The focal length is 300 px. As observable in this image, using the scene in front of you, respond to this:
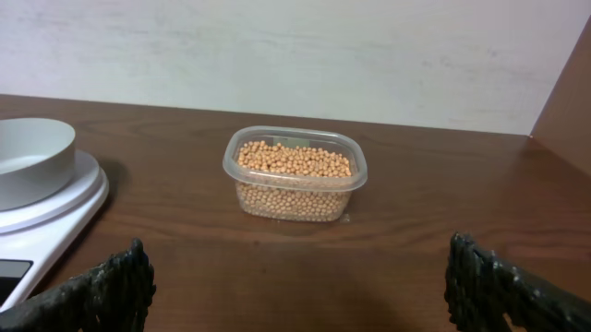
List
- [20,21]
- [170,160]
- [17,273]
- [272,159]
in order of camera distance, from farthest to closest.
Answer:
[20,21] → [170,160] → [272,159] → [17,273]

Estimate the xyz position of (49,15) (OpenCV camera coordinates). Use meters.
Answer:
(-0.419, -0.257, 0.511)

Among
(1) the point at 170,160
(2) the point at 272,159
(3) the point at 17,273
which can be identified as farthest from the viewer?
(1) the point at 170,160

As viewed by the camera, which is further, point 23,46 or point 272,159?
point 23,46

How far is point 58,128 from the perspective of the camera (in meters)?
0.330

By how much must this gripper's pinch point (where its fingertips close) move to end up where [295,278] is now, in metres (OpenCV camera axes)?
(0.003, 0.075, 0.191)

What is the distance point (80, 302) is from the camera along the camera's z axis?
70mm

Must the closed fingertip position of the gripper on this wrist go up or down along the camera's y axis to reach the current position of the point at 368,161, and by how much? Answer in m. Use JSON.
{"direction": "up", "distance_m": 0.039}

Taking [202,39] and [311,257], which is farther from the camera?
[202,39]

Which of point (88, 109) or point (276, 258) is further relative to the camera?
point (88, 109)

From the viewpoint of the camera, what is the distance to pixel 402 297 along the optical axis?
0.277 metres

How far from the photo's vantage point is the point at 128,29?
0.526 meters

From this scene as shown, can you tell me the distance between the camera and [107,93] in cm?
58.6

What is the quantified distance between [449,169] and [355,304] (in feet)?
1.028

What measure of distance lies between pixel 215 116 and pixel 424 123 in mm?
431

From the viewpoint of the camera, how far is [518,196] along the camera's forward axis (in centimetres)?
42.9

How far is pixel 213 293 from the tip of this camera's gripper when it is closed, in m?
0.203

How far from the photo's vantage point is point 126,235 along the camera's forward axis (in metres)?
0.317

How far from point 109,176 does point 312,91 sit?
37.9 centimetres

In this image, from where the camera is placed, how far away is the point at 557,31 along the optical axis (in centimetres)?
54.3

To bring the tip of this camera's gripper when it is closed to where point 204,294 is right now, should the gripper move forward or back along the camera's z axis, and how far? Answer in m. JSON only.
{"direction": "forward", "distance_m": 0.171}

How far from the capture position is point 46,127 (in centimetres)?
33.2

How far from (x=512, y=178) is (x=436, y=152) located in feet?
0.392

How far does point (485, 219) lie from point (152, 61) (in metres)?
0.598

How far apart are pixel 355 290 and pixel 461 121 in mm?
503

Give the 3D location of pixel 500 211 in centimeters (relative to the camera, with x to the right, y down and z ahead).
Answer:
(27.7, 6.3, 39.7)

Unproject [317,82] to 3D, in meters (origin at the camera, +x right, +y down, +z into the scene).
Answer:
(0.048, -0.159, 0.582)
